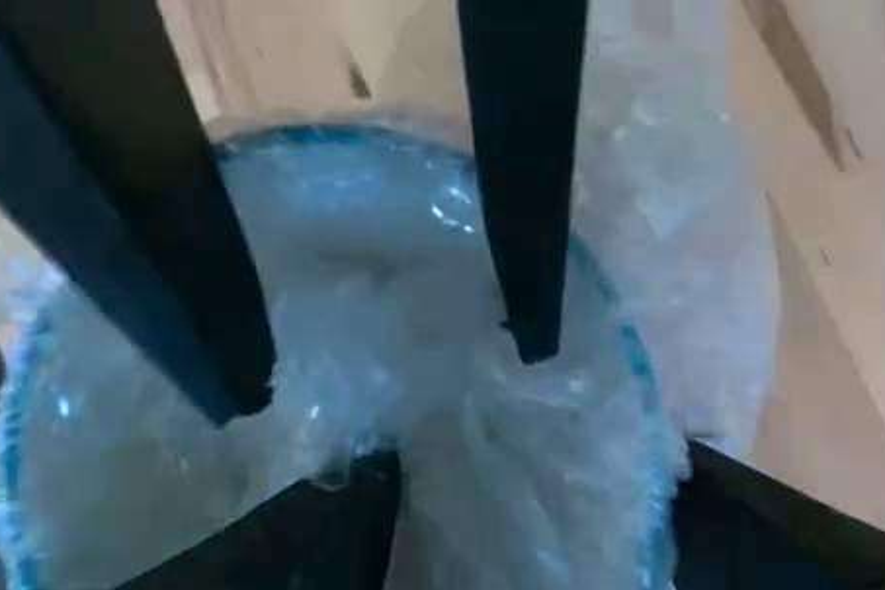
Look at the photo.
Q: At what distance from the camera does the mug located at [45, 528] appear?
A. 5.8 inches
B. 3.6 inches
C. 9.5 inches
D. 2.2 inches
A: B
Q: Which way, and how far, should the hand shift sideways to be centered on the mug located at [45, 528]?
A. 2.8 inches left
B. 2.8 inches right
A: A
